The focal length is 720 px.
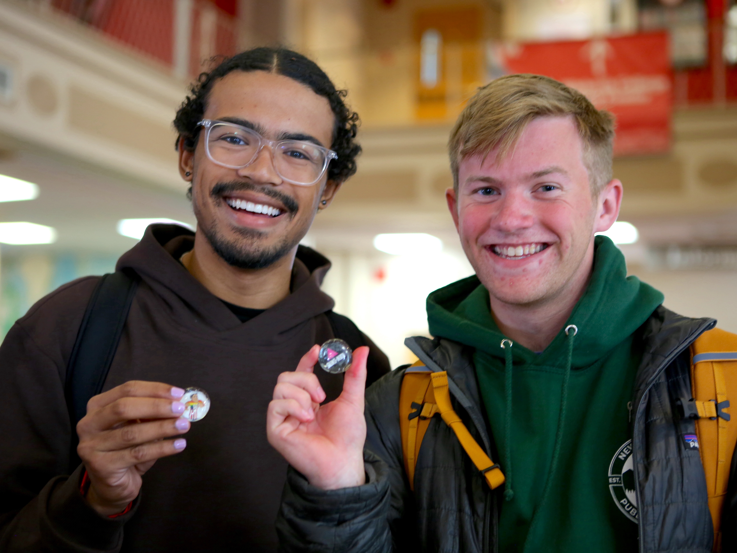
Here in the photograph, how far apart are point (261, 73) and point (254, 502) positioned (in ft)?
3.61

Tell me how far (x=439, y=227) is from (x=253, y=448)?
352 inches

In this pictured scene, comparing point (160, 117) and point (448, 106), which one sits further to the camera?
point (448, 106)

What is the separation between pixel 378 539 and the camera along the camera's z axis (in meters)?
1.39

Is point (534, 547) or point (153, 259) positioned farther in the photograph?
point (153, 259)

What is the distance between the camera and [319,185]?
1.93m

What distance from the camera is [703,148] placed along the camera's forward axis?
28.9 ft

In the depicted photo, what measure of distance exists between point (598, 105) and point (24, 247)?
8.60m

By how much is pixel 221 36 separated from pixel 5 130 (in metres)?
4.32

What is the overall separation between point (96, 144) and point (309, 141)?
17.6 feet

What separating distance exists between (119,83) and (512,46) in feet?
15.0

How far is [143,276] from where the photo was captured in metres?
1.86

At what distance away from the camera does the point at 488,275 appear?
164cm

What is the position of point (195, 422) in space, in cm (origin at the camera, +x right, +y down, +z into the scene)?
(-43, 36, 176)

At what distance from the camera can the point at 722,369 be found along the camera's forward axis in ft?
4.73

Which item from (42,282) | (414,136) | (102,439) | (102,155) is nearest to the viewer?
(102,439)

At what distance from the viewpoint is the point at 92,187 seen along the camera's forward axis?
7323 mm

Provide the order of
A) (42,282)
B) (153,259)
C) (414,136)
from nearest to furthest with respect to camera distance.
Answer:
1. (153,259)
2. (414,136)
3. (42,282)

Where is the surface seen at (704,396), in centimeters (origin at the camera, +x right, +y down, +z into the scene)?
(66, 24, 143)

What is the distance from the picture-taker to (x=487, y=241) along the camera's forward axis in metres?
1.63

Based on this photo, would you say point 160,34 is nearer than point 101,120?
No

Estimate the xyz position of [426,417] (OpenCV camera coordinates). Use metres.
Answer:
(0.13, 0.32, 1.63)

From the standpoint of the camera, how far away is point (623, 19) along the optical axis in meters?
11.9
